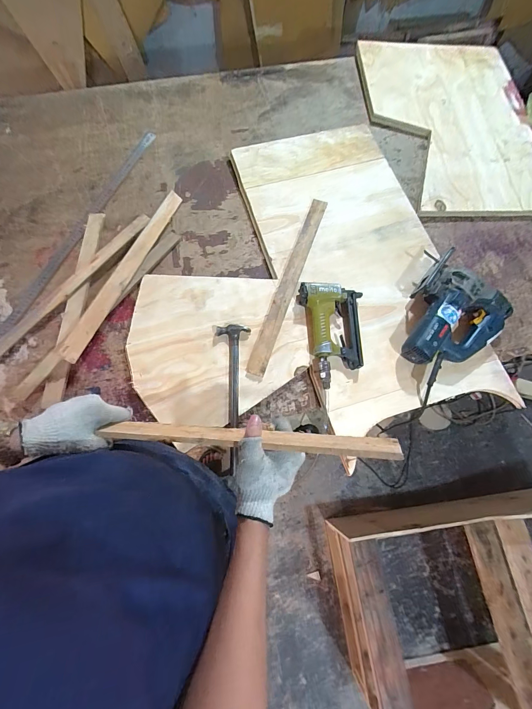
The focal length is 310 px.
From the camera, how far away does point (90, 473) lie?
1.180 ft

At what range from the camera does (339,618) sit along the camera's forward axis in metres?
1.147

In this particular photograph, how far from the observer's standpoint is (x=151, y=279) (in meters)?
0.728

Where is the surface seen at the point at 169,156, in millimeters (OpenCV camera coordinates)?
(-276, -564, 873)

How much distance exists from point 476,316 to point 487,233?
10.46 inches

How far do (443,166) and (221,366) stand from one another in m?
0.785

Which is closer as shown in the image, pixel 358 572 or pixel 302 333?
pixel 302 333

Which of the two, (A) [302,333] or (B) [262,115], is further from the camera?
(B) [262,115]

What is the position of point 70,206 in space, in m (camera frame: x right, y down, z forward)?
(-0.516, -0.391, 0.807)

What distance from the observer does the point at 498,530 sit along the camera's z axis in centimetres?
95.8

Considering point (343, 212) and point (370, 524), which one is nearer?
point (343, 212)

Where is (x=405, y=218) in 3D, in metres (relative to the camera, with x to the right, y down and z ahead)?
(0.354, -0.345, 0.775)

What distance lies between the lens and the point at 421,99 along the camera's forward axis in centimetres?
87.2

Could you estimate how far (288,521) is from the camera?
1259 mm

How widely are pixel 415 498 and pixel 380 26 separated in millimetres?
1926

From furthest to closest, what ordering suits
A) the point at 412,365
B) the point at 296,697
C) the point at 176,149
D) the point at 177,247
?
the point at 296,697 → the point at 176,149 → the point at 177,247 → the point at 412,365

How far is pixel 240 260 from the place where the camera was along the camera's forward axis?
2.521ft

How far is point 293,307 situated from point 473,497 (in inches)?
47.67

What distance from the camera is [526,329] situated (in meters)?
0.717

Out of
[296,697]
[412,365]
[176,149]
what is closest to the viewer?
[412,365]

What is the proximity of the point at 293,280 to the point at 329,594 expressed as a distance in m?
1.195

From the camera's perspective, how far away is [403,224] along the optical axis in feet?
2.532

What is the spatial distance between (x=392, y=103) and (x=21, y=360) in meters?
1.171
